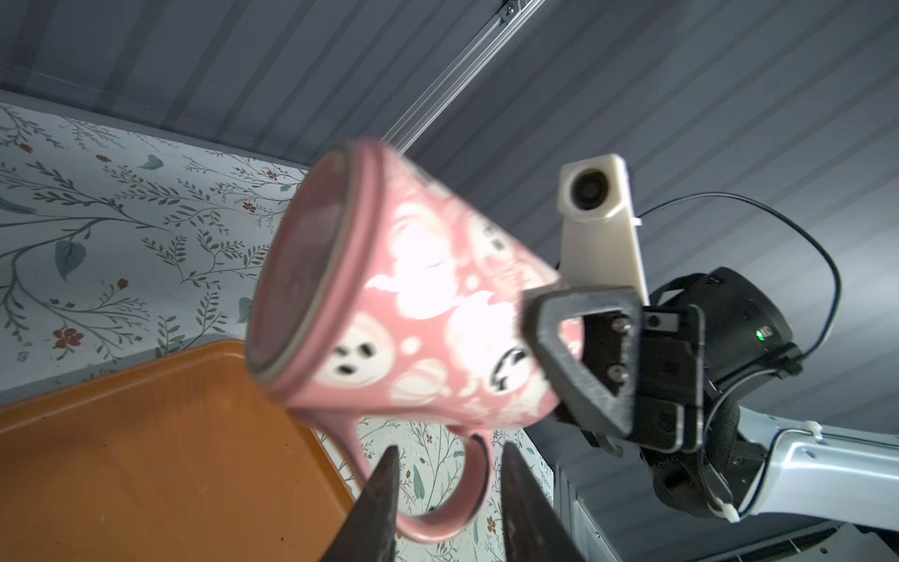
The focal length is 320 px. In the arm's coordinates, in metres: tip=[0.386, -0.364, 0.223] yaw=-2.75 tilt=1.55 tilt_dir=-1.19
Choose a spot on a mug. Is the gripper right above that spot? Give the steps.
Mug: pixel (427, 301)
Going straight down, the gripper lands: below the image
Gap right in the image ≈ -0.036 m
Gap up in the image ≈ 0.014 m
Image right, in the arm's axes = (cos(yaw), sin(yaw)) = (cos(-2.75), sin(-2.75)) = (-0.924, -0.382)
Image up, in the arm's axes = (-sin(yaw), cos(yaw)) = (0.382, -0.924)
Move = gap right × image right + gap up × image up = -0.036 × (-0.924, -0.382) + 0.014 × (0.382, -0.924) = (0.039, 0.001) m
Goal = tip + move = (0.386, -0.364) + (0.039, 0.001) = (0.425, -0.363) m
Distance to move = √(0.039² + 0.001²) = 0.039 m
Lined up (within 0.02 m)? 0.039 ≥ 0.02, so no
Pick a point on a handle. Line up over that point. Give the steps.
Handle: pixel (467, 491)
Going straight down, the gripper lands: below the image
Gap right in the image ≈ 0.047 m
Gap up in the image ≈ 0.026 m
Image right, in the arm's axes = (cos(yaw), sin(yaw)) = (cos(-2.75), sin(-2.75)) = (-0.924, -0.382)
Image up, in the arm's axes = (-sin(yaw), cos(yaw)) = (0.382, -0.924)
Move = gap right × image right + gap up × image up = 0.047 × (-0.924, -0.382) + 0.026 × (0.382, -0.924) = (-0.033, -0.042) m
Goal = tip + move = (0.386, -0.364) + (-0.033, -0.042) = (0.353, -0.406) m
Distance to move = √((-0.033)² + (-0.042)²) = 0.053 m
Lined up to begin with (within 0.02 m)? 0.053 ≥ 0.02, so no
